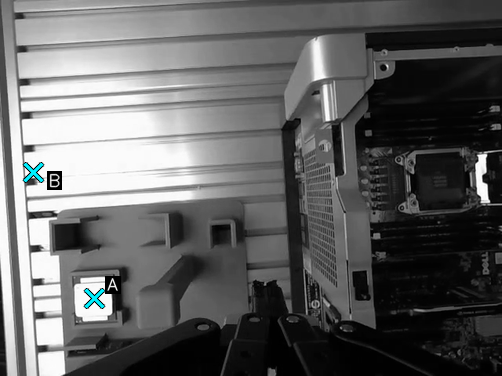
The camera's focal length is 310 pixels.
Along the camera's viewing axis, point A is 344 millimeters out.
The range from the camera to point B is 365 millimeters.
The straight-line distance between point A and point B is 167 millimeters.
